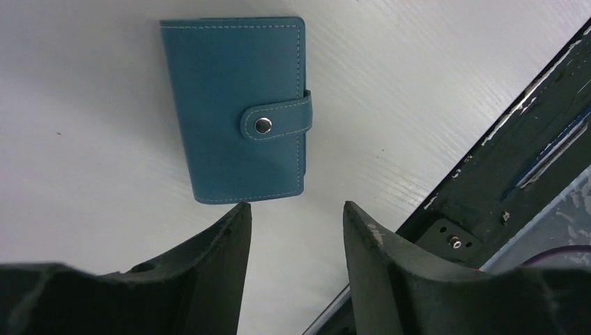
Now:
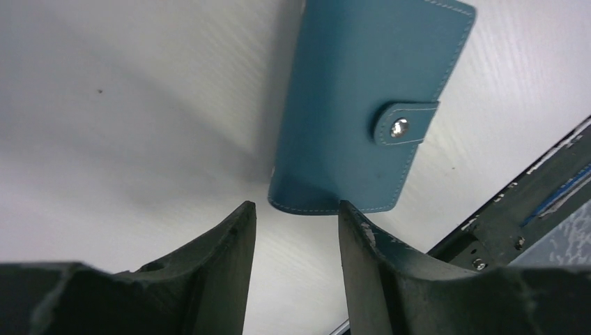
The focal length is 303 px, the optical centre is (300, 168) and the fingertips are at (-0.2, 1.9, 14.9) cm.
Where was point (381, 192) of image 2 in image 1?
[285, 180]
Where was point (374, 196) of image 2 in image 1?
[279, 181]
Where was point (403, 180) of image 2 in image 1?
[301, 167]
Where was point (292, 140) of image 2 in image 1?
[194, 147]
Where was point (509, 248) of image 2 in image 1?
[494, 225]
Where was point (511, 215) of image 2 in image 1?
[482, 189]
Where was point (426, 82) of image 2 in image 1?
[281, 85]
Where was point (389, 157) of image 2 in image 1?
[276, 149]
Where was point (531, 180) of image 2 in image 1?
[491, 151]
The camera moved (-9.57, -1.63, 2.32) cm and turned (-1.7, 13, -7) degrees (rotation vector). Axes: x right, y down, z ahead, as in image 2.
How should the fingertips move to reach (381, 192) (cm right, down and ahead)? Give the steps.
Match in image 1: (285, 180)
Lens distortion: small
Corrected for the turn = (285, 180) rotated by (1.7, -13, 7) degrees = (213, 165)
Parallax in x = 213 - 381 = -168 px
Pixels from centre = 213 - 300 = -87 px
Depth = (focal length · move right - pixels from centre · move ahead) / parallax = (303 · (-9.57) - (-87) · 2.32) / (-168) = (-2899.71 - (-201.84)) / (-168) = -2697.87 / (-168) = 16.1 cm
Right of the camera = (x - centre x) · depth / focal length = (381 - 300) · 16.1 / 303 = 4.3 cm
Down from the camera = (y - centre y) · depth / focal length = (192 - 168) · 16.1 / 303 = 1.3 cm
Offset = (right, down, depth) - fingertips = (4.3, 1.3, 16.1) - (-0.2, 1.9, 14.9) = (4.5, -0.6, 1.2) cm
If I closed now, would that point be between the fingertips? maybe
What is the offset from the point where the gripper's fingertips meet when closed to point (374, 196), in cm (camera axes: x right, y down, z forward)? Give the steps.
Match in image 1: (279, 181)
Lens distortion: small
Corrected for the turn = (279, 181) rotated by (1.7, -13, 7) degrees = (207, 165)
Parallax in x = 207 - 374 = -167 px
Pixels from centre = 207 - 300 = -93 px
Depth = (focal length · move right - pixels from centre · move ahead) / parallax = (303 · (-9.57) - (-93) · 2.32) / (-167) = (-2899.71 - (-215.76)) / (-167) = -2683.95 / (-167) = 16.1 cm
Right of the camera = (x - centre x) · depth / focal length = (374 - 300) · 16.1 / 303 = 3.9 cm
Down from the camera = (y - centre y) · depth / focal length = (196 - 168) · 16.1 / 303 = 1.5 cm
Offset = (right, down, depth) - fingertips = (3.9, 1.5, 16.1) - (-0.2, 1.9, 14.9) = (4.1, -0.4, 1.2) cm
If I closed now, would that point be between the fingertips? maybe
